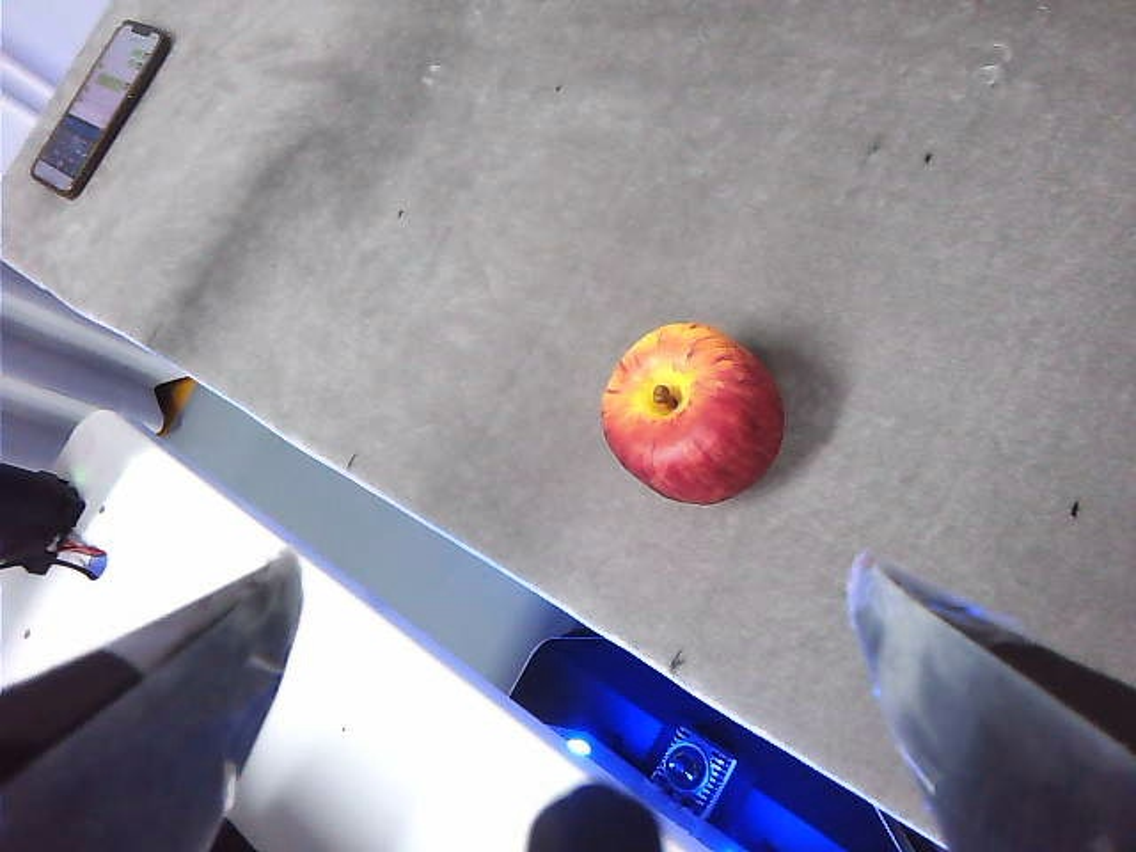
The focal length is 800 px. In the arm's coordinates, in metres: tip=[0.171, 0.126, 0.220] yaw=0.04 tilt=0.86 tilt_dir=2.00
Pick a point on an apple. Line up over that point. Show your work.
Apple: pixel (693, 412)
Where the gripper would land: (793, 690)
Offset right in the image ≈ -0.016 m
Offset up in the image ≈ 0.094 m
Image right, in the arm's axes = (cos(yaw), sin(yaw)) = (cos(0.04), sin(0.04)) = (0.999, 0.040)
Image up, in the arm's axes = (-sin(yaw), cos(yaw)) = (-0.040, 0.999)
Move = offset right × image right + offset up × image up = -0.016 × (0.999, 0.040) + 0.094 × (-0.040, 0.999) = (-0.020, 0.093) m
Target = tip + move = (0.171, 0.126) + (-0.020, 0.093) = (0.151, 0.219) m
Distance to move = √((-0.020)² + 0.093²) = 0.095 m
Lined up already (within 0.02 m)? 0.095 ≥ 0.02, so no
